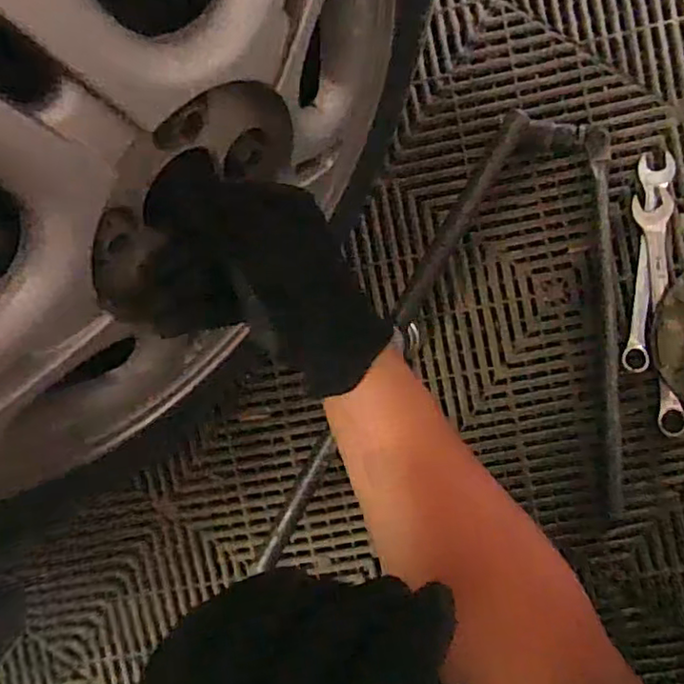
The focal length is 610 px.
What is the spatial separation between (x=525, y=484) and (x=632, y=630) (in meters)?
0.162

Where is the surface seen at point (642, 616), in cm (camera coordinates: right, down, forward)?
(28.0, 25.4, 53.6)

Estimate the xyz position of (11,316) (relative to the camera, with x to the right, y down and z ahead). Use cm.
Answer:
(-14.1, -1.2, 30.1)

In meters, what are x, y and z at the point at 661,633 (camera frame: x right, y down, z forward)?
(0.296, 0.268, 0.532)

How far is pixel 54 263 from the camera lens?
0.297 meters

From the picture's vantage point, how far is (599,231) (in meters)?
0.533

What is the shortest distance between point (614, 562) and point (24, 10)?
1.901ft

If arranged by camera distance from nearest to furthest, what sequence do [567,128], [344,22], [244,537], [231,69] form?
[231,69]
[344,22]
[567,128]
[244,537]

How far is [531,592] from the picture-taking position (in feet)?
1.030

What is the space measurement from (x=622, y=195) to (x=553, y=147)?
0.080 metres

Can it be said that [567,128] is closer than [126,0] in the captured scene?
No

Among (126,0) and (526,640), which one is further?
(526,640)

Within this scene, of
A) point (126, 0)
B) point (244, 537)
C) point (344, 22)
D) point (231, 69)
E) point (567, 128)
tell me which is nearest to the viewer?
point (126, 0)

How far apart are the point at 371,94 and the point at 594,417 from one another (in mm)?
346

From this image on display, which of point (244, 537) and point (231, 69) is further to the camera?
point (244, 537)

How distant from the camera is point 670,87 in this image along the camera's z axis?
1.690ft

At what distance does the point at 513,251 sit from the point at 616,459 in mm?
219

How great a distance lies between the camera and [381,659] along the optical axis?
22.0 centimetres

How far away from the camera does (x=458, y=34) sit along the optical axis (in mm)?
567

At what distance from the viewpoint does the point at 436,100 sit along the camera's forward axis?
57.9cm

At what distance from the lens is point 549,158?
1.786 feet

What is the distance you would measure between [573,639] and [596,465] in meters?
0.276

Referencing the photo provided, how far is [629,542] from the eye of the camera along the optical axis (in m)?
0.546
